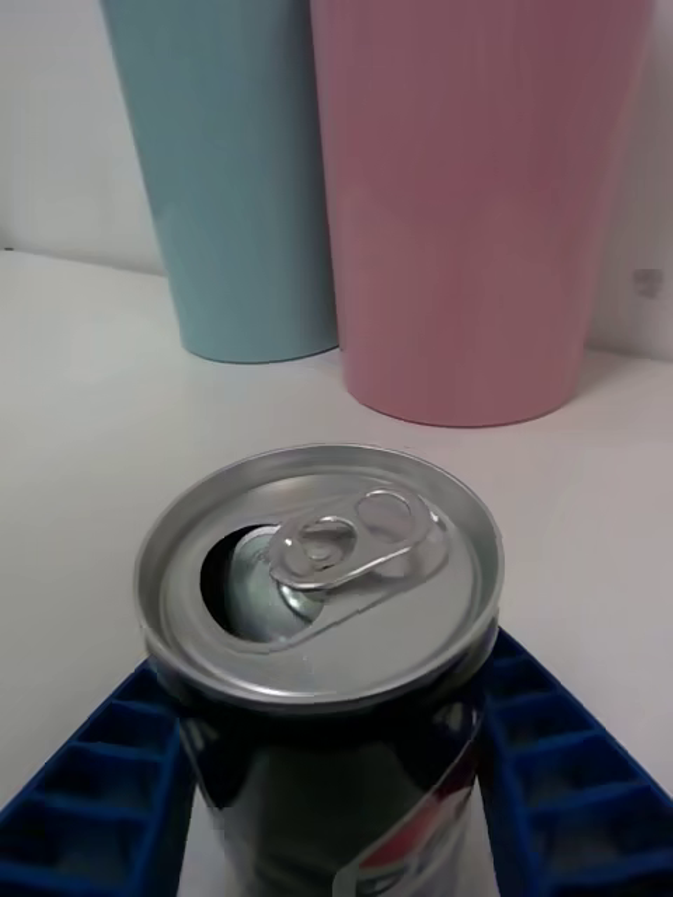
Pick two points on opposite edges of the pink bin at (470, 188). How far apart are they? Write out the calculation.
Real span ≈ 13.7 cm
Edge pixels: (330, 213), (607, 213)
Span in pixels = 607 - 330 = 277 px
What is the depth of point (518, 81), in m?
0.21
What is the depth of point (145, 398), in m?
0.36
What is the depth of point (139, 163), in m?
0.36
